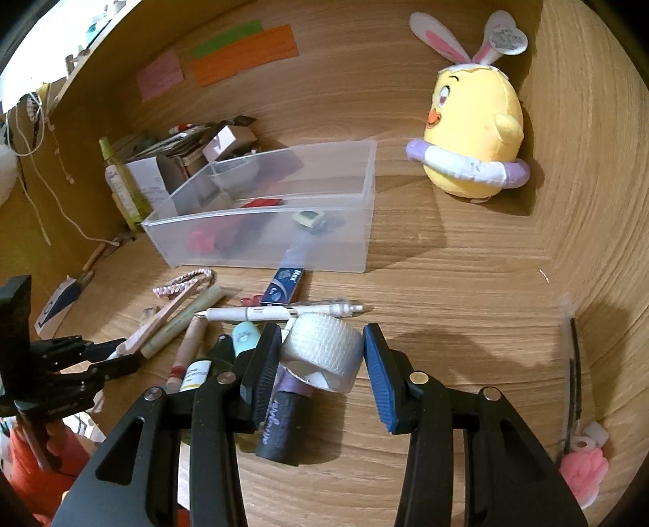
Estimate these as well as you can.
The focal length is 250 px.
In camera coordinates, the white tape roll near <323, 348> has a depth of 10.2 cm.
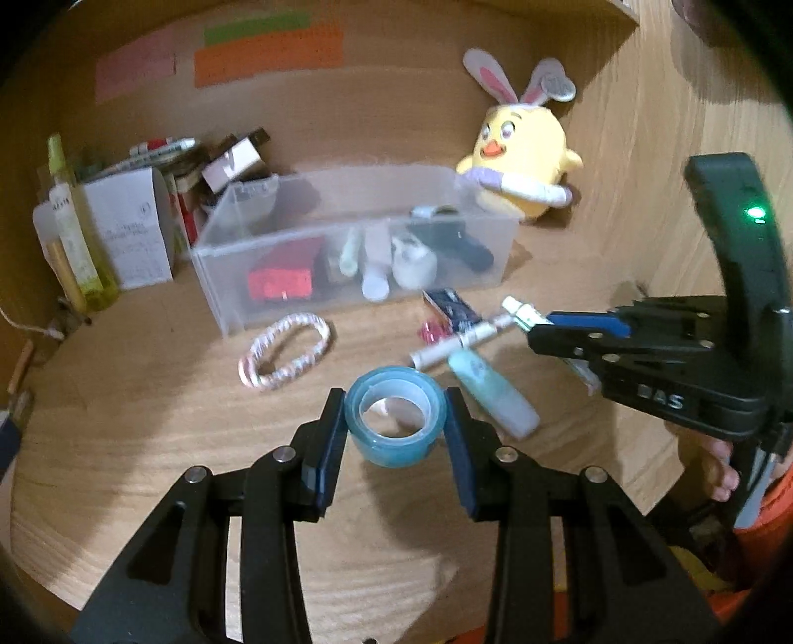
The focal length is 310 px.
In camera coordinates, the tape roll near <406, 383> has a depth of 12.1 cm.
